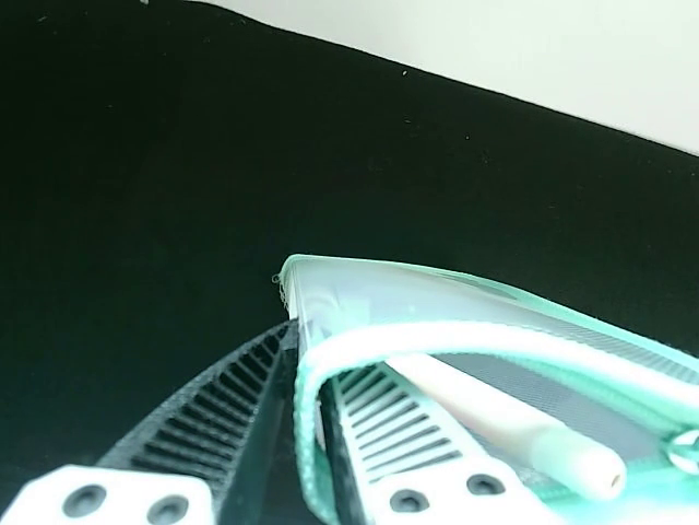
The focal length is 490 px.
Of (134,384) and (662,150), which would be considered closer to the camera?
(134,384)

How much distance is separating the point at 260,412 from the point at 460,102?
0.279 metres

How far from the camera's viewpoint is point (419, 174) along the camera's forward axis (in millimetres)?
311

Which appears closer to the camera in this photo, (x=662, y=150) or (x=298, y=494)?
(x=298, y=494)

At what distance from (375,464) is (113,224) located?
24.2 cm

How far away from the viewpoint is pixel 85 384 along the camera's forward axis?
0.255 metres

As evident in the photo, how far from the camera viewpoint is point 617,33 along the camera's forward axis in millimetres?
327

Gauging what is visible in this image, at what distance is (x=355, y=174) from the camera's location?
1.001ft

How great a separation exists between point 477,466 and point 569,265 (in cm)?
26.1

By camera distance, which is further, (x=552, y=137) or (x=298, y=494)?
(x=552, y=137)

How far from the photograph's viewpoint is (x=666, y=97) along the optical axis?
347 mm

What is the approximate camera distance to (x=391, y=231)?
0.979 ft

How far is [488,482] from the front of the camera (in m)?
0.075

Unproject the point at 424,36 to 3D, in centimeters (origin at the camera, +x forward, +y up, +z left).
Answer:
(33.8, 15.1, -5.1)

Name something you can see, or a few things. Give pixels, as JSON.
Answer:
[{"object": "white pen", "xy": [502, 421]}]

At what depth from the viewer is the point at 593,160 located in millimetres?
330

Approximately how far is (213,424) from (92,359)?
199 mm

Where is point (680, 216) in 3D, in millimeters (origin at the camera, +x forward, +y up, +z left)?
(328, 28, -220)
